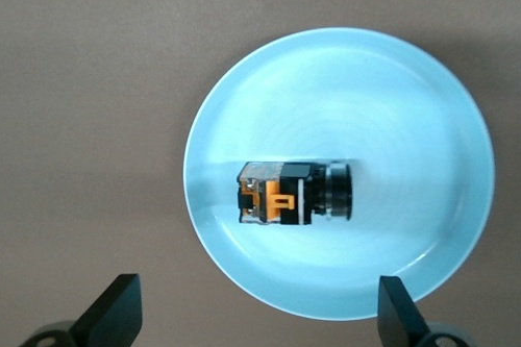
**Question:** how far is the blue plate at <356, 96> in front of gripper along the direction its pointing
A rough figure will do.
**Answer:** 9 centimeters

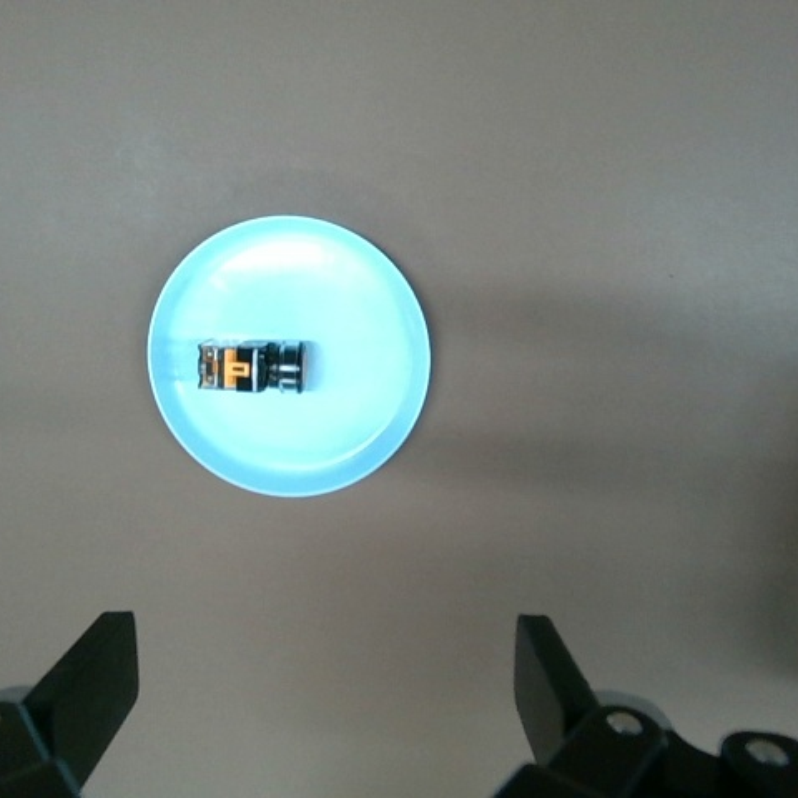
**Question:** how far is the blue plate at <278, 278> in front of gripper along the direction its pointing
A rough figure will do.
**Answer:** 27 centimeters

